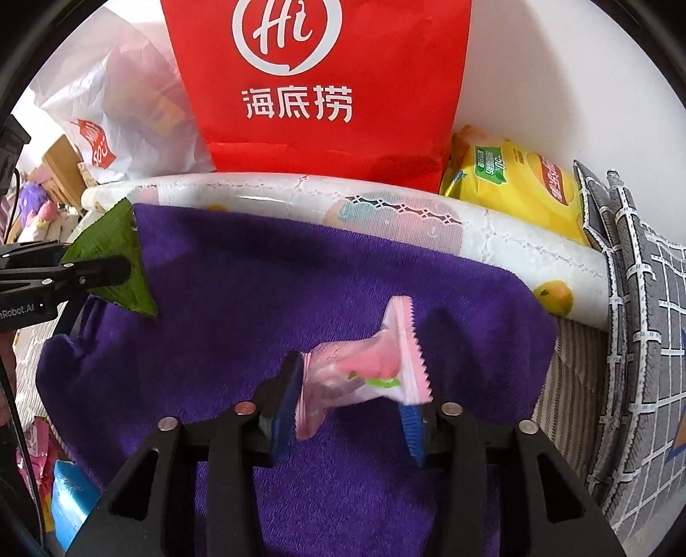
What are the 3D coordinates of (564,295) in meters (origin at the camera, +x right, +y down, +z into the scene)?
(0.142, 0.003, 0.132)

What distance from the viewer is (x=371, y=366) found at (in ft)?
0.319

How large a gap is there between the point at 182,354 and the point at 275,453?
4.58 inches

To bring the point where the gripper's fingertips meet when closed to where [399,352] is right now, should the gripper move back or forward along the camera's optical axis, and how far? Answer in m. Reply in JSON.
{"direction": "back", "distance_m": 0.037}

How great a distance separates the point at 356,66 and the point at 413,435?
0.183 m

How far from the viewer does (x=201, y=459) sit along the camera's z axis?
0.063m

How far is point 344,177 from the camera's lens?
18.8 centimetres

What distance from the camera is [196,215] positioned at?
0.170m

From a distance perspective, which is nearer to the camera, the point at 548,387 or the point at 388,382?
the point at 388,382

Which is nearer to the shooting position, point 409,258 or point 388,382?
point 388,382

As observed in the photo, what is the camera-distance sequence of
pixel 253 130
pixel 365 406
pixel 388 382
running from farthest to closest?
pixel 253 130
pixel 365 406
pixel 388 382

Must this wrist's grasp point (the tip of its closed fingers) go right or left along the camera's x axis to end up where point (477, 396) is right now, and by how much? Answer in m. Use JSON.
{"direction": "right", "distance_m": 0.064}

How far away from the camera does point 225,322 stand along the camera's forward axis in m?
0.154

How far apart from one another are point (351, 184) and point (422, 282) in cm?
7.6

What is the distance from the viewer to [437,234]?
0.143m

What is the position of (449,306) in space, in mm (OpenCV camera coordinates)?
(57, 9, 140)

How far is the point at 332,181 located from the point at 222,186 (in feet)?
0.279

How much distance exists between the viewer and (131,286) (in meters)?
0.138

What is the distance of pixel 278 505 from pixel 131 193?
0.300 meters

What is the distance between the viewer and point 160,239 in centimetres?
18.4

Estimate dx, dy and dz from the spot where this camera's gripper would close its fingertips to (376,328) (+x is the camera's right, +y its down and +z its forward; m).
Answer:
(0.015, -0.016, 0.018)

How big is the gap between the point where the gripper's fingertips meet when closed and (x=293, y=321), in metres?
0.044

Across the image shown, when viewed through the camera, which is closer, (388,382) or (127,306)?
(388,382)

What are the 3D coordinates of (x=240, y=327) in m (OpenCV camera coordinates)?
(-0.066, 0.022, 0.151)

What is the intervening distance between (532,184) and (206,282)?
0.265m

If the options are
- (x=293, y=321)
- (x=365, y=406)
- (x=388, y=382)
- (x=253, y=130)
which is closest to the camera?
(x=388, y=382)

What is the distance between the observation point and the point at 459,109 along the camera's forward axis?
0.198 m
